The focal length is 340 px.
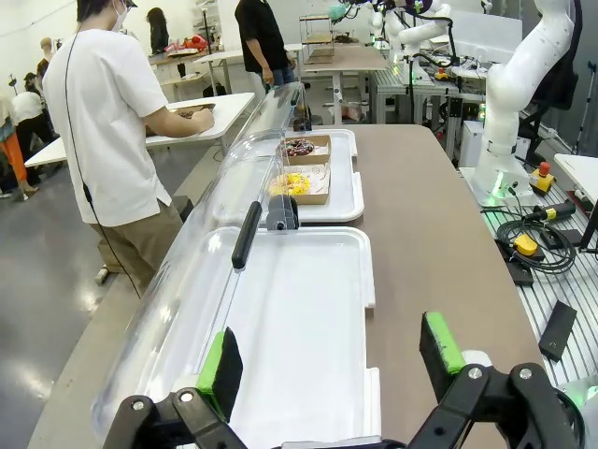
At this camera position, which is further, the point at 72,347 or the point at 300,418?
the point at 72,347

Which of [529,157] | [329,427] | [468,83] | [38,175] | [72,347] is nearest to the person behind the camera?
[329,427]

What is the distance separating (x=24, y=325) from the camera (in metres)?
1.604

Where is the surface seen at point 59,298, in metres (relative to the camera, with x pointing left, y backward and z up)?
(1.541, -1.782, -0.451)

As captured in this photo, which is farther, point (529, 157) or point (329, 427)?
point (529, 157)

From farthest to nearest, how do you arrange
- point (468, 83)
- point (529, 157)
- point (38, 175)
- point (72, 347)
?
point (38, 175)
point (529, 157)
point (468, 83)
point (72, 347)

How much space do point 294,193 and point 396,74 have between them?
2093 millimetres

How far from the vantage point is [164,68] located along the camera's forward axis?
3731 millimetres

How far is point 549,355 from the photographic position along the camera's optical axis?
49.2 centimetres

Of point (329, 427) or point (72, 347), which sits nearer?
point (329, 427)

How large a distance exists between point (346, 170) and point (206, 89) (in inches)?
135.42

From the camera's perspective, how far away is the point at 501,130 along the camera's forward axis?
0.809 meters

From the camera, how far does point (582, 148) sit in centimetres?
250.6

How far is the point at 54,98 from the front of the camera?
0.694 m

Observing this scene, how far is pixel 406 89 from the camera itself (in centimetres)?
209.6

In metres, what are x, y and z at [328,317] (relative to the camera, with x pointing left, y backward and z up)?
(-0.044, -0.474, -0.127)

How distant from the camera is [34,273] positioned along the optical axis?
199.8 cm

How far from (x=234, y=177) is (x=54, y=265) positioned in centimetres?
238.4

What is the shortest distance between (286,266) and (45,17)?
5427 millimetres

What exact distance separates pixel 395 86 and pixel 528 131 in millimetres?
1012

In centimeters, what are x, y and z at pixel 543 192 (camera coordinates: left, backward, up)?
(-81.2, -91.0, 12.1)

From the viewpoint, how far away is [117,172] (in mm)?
822

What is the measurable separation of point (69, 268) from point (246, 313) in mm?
2165
